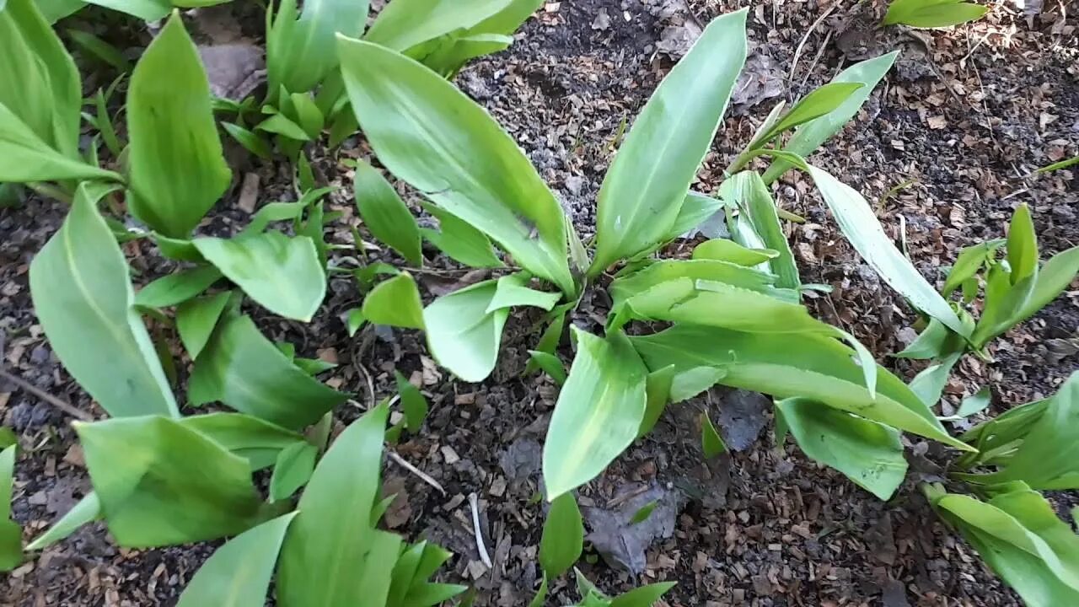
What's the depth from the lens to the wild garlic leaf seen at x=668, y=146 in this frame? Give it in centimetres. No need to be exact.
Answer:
52 centimetres.
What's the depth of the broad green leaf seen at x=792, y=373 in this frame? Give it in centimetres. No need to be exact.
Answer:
48 centimetres.
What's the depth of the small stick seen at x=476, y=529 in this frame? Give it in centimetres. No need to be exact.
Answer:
53 centimetres.
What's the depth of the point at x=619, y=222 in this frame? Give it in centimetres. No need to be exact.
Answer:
53 centimetres.
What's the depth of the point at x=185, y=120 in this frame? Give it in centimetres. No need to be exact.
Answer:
48 centimetres.
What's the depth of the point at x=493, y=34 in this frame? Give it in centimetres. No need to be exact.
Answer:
57 centimetres.
